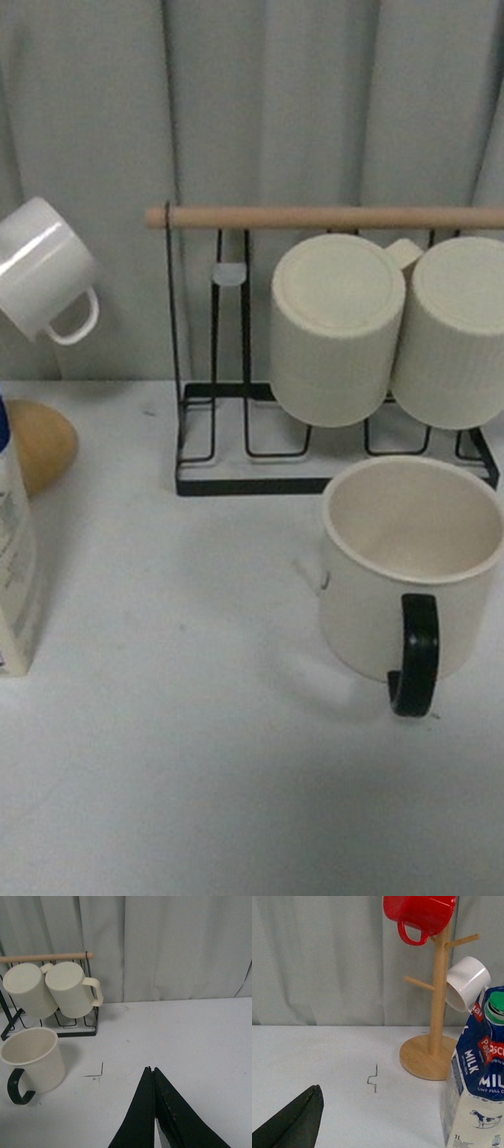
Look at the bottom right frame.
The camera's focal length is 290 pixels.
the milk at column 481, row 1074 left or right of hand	right
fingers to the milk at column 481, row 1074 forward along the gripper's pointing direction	15 cm
